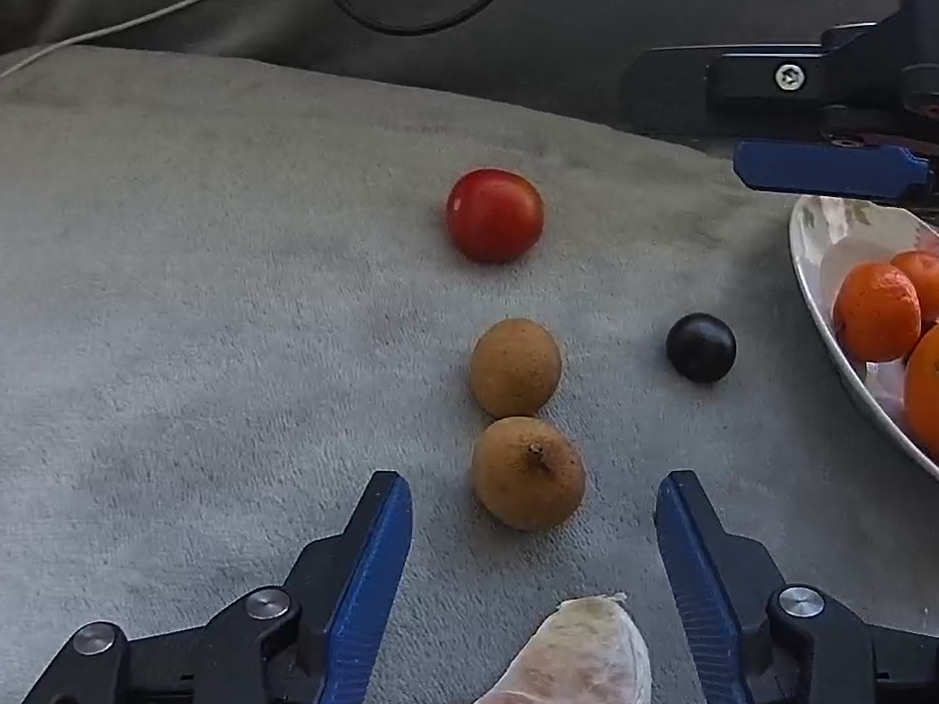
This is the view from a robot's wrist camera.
For a two-finger grasp, how wide is the small brown fruit at (527, 472)? (Unit: centimeters) Roughly is fine. Number only.

3

Tell me how wide the red tomato is. (Unit: centimeters) Roughly is fine. Number only.

3

Camera-wise, the red tomato or the white floral plate, which is closer?

red tomato

Give me the range from the camera to the small brown fruit at (527, 472). (Unit: centimeters) Roughly is fine. Number only.

14

